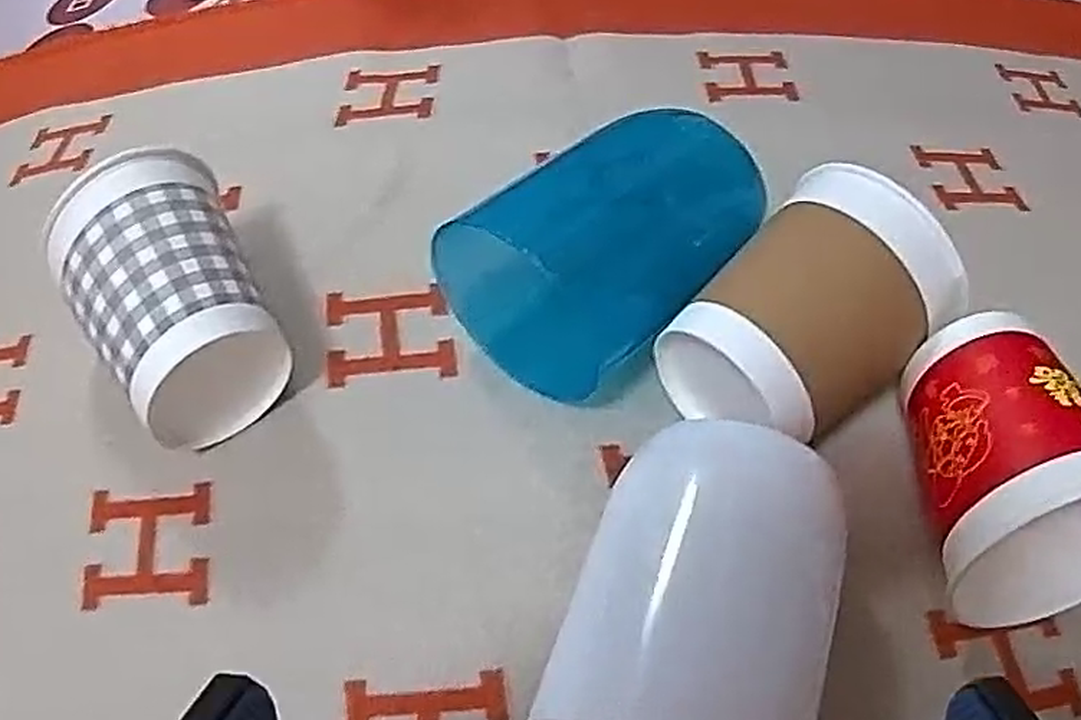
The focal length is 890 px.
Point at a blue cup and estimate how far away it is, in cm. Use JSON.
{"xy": [591, 279], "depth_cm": 25.1}
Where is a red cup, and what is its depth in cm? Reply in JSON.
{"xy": [1015, 451], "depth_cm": 21.7}
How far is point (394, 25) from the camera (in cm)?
41.9
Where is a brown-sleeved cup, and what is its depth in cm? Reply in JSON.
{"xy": [835, 301], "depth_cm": 24.7}
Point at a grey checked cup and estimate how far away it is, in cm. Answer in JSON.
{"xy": [160, 301], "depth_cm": 23.7}
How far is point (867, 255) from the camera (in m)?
0.250
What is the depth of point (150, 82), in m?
0.394
